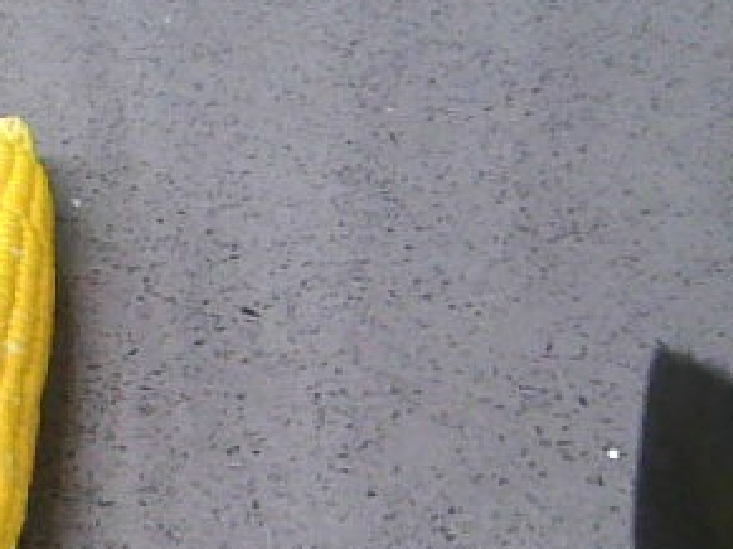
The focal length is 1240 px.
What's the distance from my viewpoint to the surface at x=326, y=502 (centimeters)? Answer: The estimated depth of the surface at x=326, y=502 from the camera is 33.3 cm.
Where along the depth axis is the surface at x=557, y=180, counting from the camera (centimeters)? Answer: From where the picture was taken, the surface at x=557, y=180 is about 42.9 cm away.
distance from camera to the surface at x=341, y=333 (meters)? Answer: The camera sees the surface at x=341, y=333 at a depth of 0.376 m.
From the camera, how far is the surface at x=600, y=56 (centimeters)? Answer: In this image, the depth of the surface at x=600, y=56 is roughly 48.2 cm.
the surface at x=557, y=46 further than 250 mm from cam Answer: Yes.
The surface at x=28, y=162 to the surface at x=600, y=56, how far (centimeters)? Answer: Straight-line distance, the surface at x=28, y=162 to the surface at x=600, y=56: 22.5 cm.
